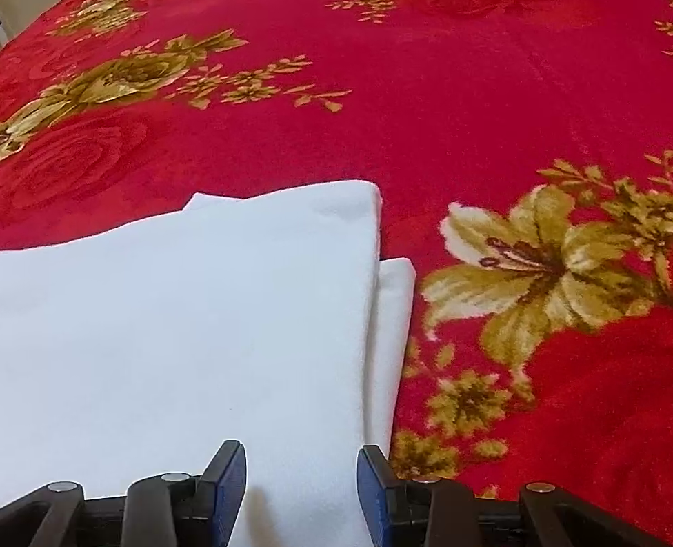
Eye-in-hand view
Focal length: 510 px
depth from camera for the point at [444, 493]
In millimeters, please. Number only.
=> 90
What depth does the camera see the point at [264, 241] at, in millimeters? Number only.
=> 241
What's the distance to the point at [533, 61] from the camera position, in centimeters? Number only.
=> 44.1
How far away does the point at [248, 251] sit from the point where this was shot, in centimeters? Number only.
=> 23.9
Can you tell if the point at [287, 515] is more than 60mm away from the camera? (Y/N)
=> Y.
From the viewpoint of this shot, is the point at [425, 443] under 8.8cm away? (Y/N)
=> N.
